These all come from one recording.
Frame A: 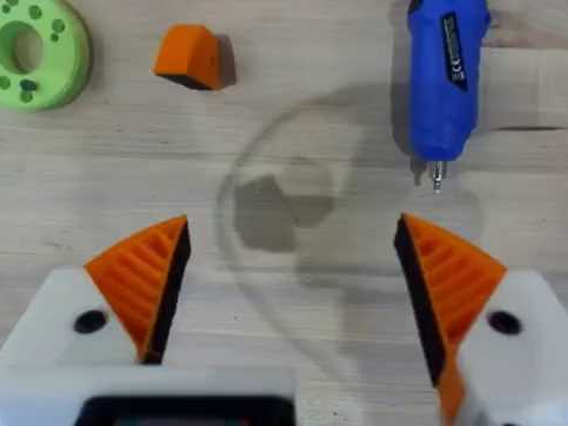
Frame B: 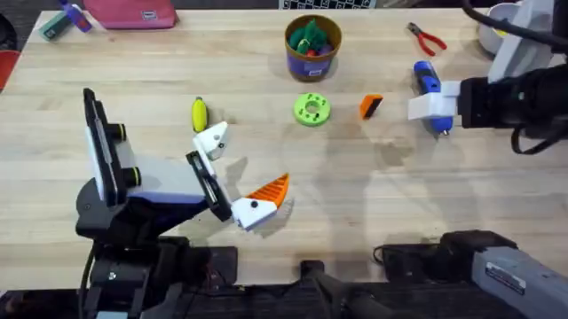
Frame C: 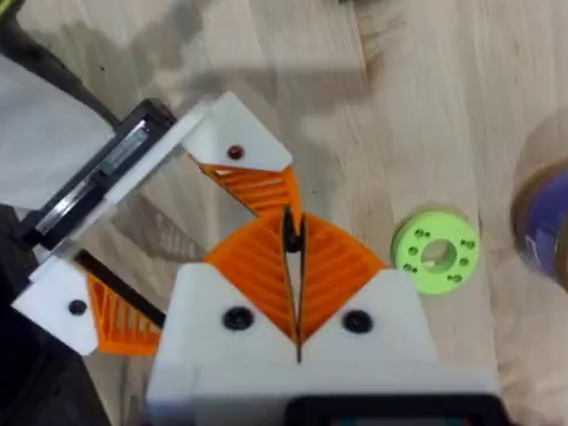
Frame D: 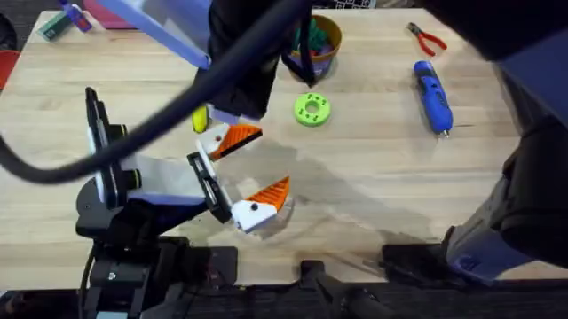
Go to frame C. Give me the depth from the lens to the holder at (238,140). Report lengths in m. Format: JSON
{"estimate_m": 0.238}
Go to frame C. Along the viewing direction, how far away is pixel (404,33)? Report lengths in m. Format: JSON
{"estimate_m": 0.398}
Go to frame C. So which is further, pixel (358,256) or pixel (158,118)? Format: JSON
{"estimate": "pixel (158,118)"}
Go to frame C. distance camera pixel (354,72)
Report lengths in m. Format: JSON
{"estimate_m": 0.405}
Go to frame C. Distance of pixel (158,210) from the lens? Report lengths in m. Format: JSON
{"estimate_m": 0.427}
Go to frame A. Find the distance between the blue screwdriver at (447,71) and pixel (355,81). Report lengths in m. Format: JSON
{"estimate_m": 0.071}
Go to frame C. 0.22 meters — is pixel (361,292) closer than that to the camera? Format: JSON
{"estimate": true}
